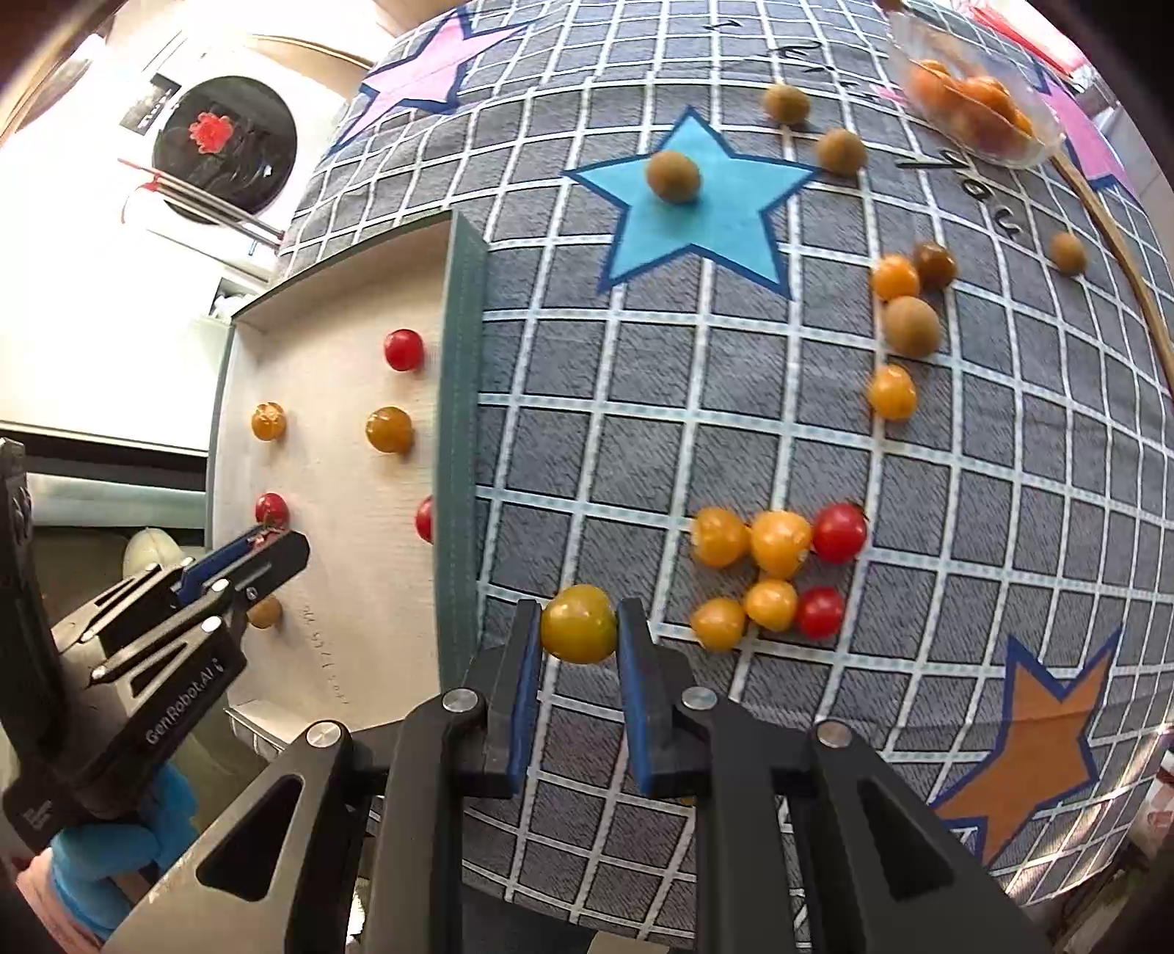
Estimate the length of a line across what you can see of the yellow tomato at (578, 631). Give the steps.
Real size ≈ 2.1 cm
Edges: (578, 584), (578, 663)
Apparent size = 663 − 584 = 79 px
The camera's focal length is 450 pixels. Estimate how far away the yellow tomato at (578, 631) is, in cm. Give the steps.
Distance from the camera = focal length × real size / apparent size = 450 × 2.1 / 79 = 12.0 cm
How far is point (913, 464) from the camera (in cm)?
14.4
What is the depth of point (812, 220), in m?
0.160
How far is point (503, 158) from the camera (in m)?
0.216
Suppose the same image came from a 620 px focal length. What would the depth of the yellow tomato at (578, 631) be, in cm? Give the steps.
Distance from the camera = focal length × real size / apparent size = 620 × 2.1 / 79 = 16.5 cm
